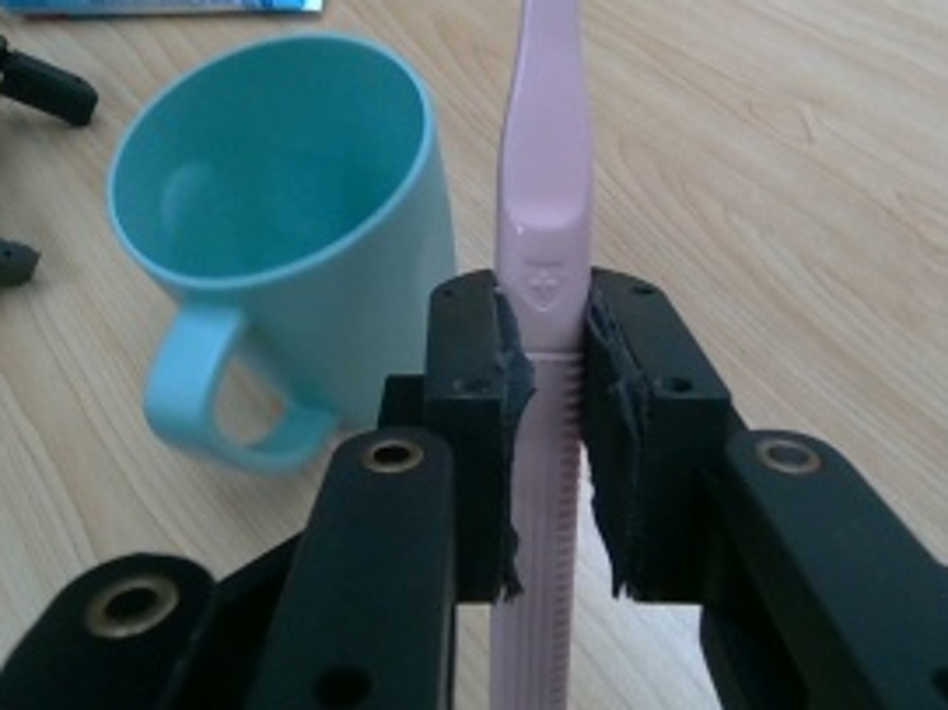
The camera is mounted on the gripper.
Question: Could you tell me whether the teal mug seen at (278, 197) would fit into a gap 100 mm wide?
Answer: yes

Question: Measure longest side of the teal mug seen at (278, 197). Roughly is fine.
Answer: 119 mm

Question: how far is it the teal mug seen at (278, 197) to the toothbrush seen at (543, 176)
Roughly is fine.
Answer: 162 mm

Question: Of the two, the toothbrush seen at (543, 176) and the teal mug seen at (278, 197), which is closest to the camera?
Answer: the toothbrush

